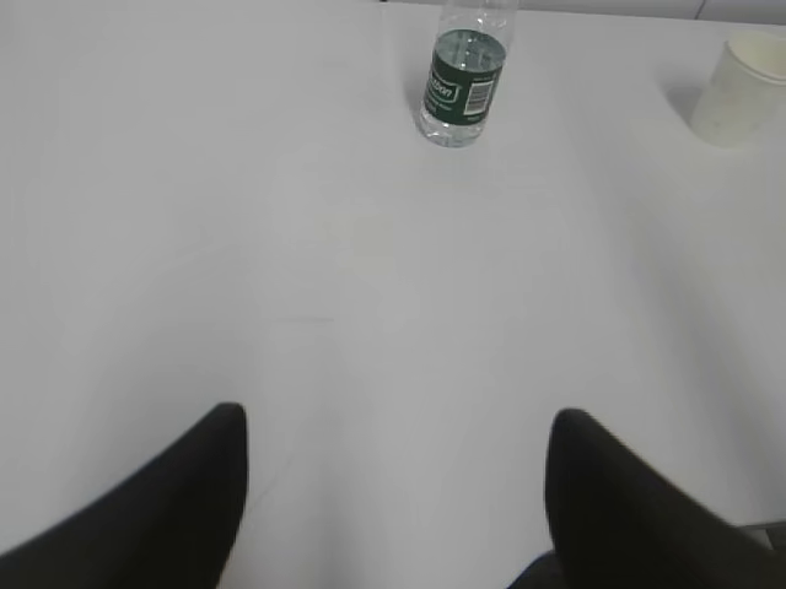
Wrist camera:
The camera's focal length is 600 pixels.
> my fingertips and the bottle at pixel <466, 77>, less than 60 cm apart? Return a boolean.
True
